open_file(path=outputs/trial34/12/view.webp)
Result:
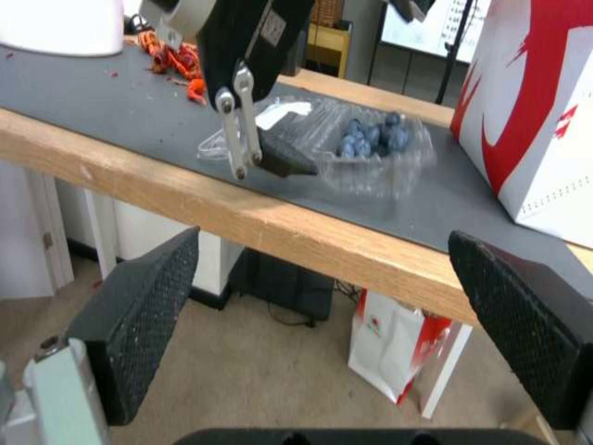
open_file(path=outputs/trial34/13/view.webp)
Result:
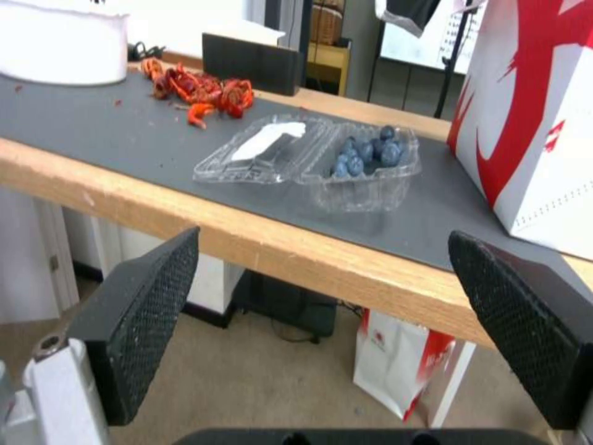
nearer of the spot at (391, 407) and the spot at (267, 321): The spot at (391, 407)
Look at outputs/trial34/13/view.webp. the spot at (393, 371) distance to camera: 0.989 m
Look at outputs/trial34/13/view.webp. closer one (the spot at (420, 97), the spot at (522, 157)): The spot at (522, 157)
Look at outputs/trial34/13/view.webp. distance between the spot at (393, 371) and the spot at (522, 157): 0.819 m
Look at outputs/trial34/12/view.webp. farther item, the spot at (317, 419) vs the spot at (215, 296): The spot at (215, 296)
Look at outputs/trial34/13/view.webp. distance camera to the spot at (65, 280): 1.134 m
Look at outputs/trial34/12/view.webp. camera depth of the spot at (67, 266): 1.165 m
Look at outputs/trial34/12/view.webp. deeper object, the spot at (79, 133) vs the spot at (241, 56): The spot at (79, 133)
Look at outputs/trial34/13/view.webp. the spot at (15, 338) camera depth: 1.082 m
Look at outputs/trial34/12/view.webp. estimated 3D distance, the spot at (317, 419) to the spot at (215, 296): 0.518 m
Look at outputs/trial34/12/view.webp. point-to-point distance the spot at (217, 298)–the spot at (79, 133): 0.961 m
